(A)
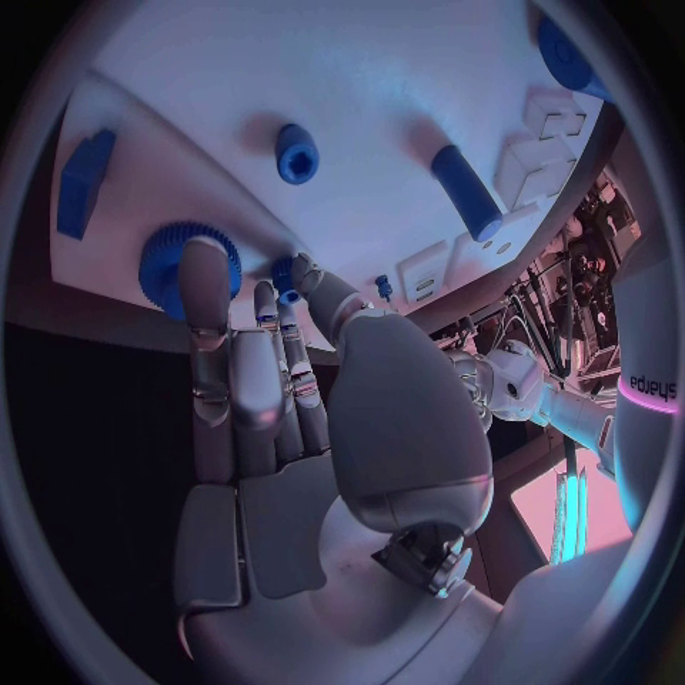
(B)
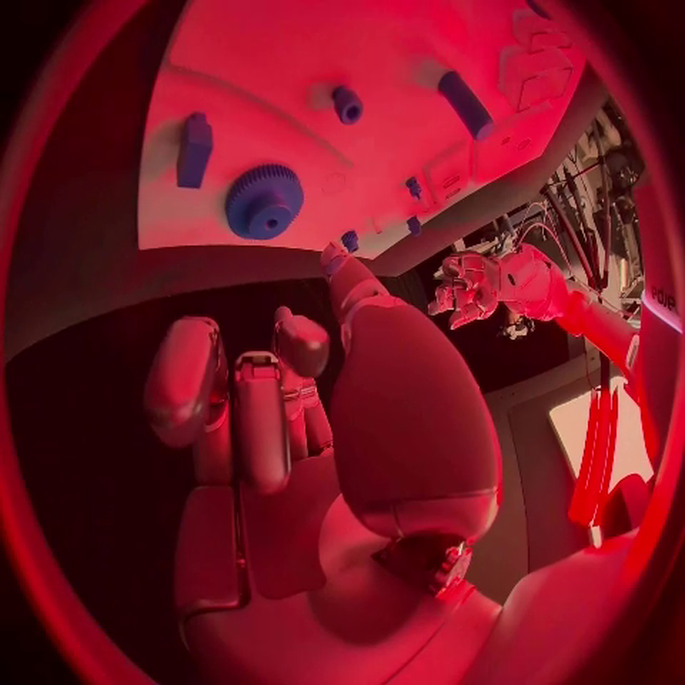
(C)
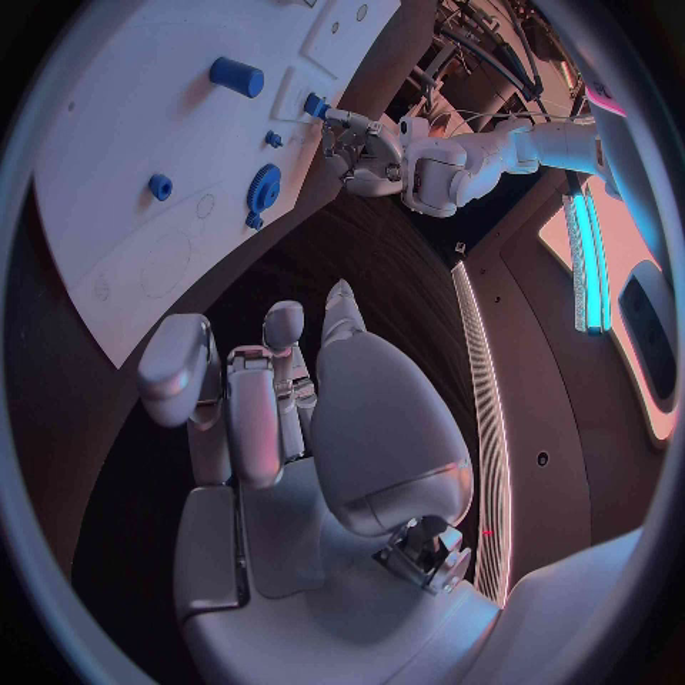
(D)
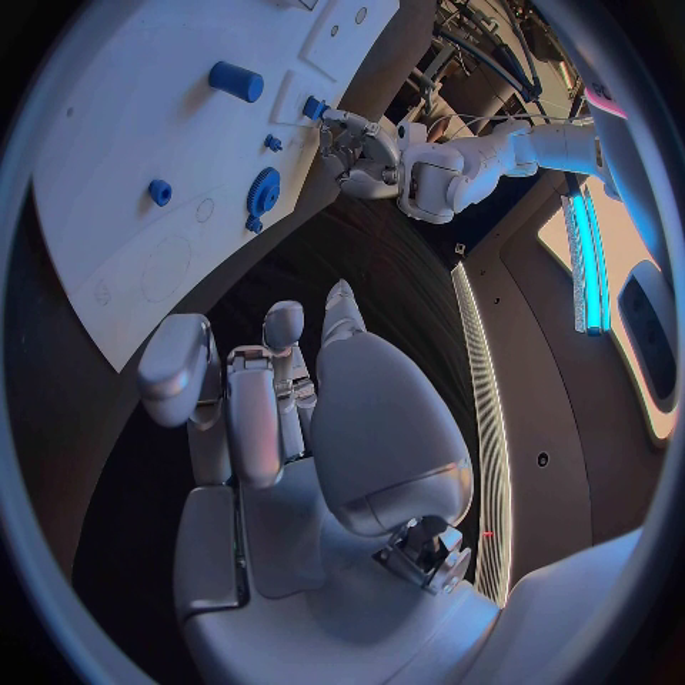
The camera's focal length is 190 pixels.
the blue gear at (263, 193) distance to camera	21.5 centimeters.
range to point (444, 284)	217.2 centimeters.
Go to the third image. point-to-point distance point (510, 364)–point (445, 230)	174.7 centimeters.
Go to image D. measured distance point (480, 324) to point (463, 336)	21.9 centimeters.
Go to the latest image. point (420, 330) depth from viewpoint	140.4 centimeters.
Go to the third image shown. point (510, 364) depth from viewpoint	123.2 centimeters.
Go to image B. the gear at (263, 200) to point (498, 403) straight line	309.1 centimeters.
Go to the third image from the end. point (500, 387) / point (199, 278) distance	332.6 centimeters.
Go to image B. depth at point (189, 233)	11.3 centimeters.
